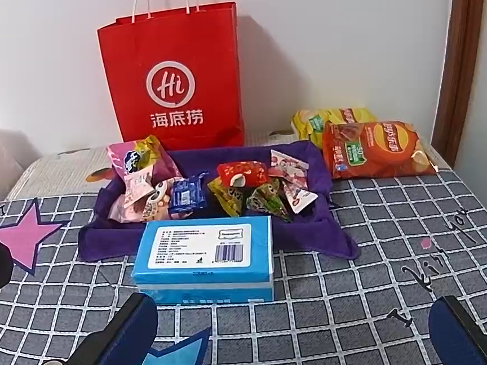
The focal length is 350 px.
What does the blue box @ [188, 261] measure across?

Close to 9.9 cm.

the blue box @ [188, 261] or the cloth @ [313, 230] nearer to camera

I'd say the blue box.

